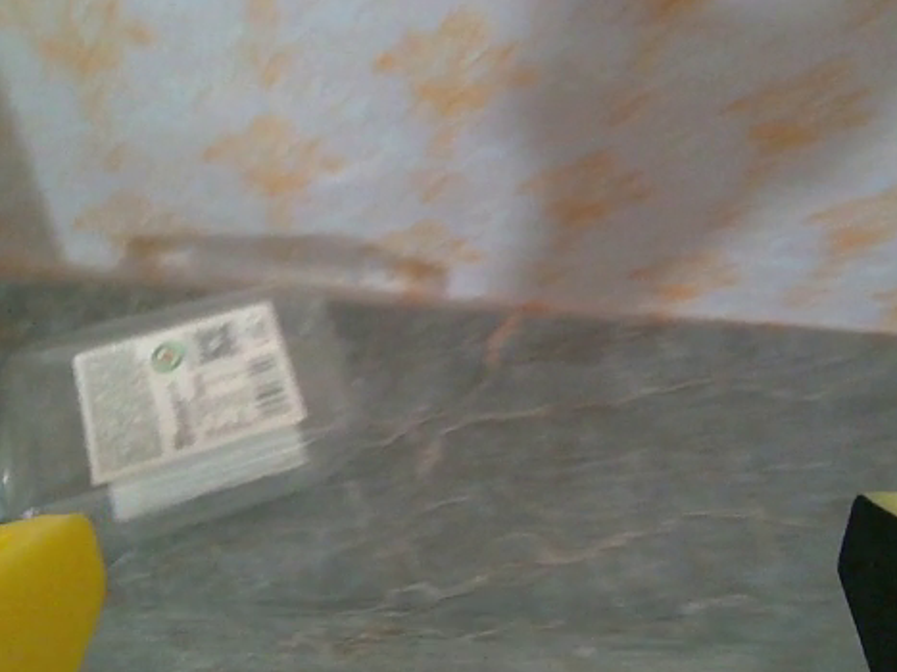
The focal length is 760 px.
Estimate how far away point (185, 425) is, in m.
0.310
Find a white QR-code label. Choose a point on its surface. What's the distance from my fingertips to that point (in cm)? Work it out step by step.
Where the fingertips would meet: at (469, 534), depth: about 9.4 cm
White QR-code label: at (175, 392), depth: about 31.6 cm
Forward = object depth - fingertip depth = 31.6 - 9.4 = 22.2 cm
Right of the fingertips: about -12.0 cm
Down from the fingertips: about 2.3 cm
Distance = sqrt(forward^2 + right^2 + down^2) = sqrt(22.2^2 + (-12.0)^2 + 2.3^2) = 25.3 cm
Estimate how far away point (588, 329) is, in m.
0.423
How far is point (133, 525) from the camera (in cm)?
33.2
